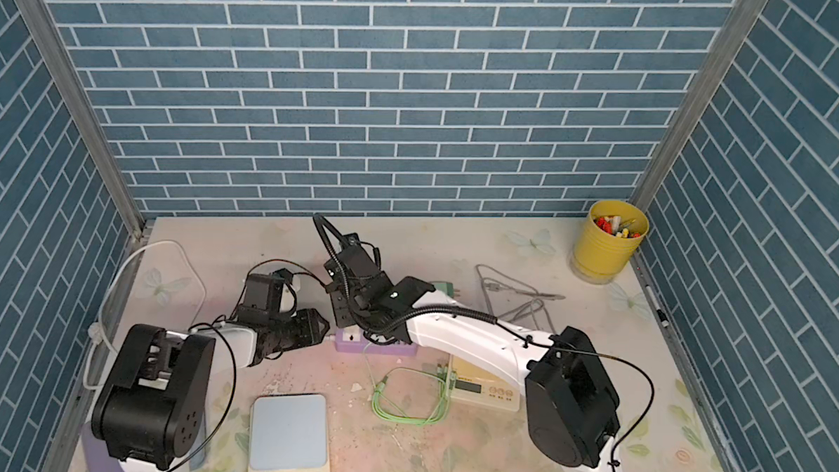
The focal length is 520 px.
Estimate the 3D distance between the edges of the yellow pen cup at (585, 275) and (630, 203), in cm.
17.0
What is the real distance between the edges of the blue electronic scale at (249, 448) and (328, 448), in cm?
13.2
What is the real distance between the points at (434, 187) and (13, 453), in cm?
94.9
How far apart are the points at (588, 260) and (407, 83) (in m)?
0.520
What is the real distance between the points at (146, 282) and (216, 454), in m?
0.437
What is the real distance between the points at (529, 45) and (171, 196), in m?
0.833
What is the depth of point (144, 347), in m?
0.551
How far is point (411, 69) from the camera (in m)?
0.967
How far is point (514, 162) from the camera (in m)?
1.145
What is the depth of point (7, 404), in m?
0.824
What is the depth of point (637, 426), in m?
0.568
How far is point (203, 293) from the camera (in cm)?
109.4
